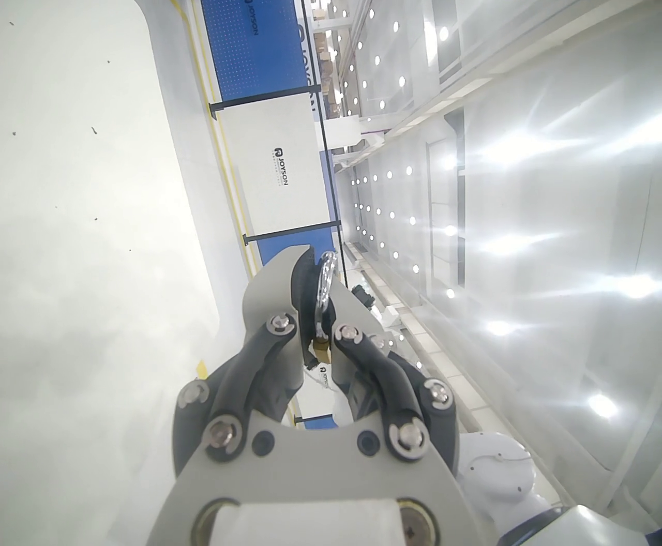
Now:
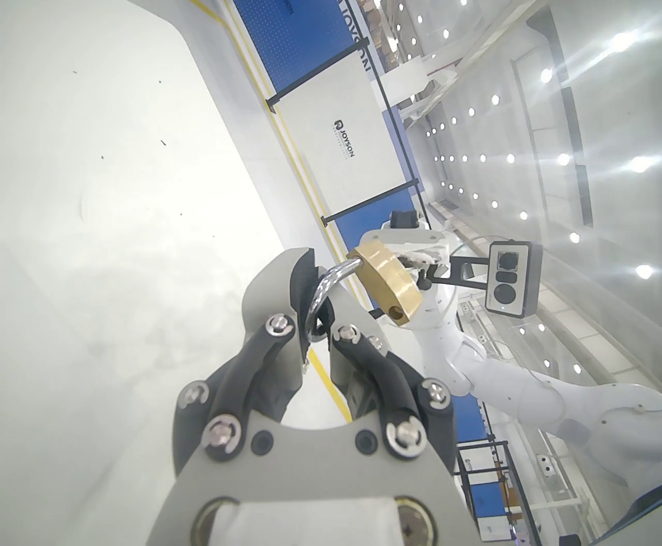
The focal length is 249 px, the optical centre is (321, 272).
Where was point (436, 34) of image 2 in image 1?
[374, 102]
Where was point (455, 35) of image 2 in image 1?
[389, 108]
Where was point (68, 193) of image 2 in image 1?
out of view
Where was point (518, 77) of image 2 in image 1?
[429, 158]
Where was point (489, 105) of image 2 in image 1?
[404, 174]
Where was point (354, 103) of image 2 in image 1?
[295, 137]
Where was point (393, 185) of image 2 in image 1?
[319, 221]
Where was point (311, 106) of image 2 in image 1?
[254, 126]
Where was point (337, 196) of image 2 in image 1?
[264, 218]
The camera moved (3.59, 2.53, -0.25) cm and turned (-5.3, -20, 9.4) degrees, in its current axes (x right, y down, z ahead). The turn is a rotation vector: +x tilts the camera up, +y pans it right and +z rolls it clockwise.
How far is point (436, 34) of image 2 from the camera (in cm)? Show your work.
Match in image 1: (374, 102)
Lens distortion: too large to triangulate
Estimated depth ~ 525.6 cm
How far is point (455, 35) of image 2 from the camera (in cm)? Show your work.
Match in image 1: (389, 108)
Lens distortion: too large to triangulate
Estimated depth ~ 494.4 cm
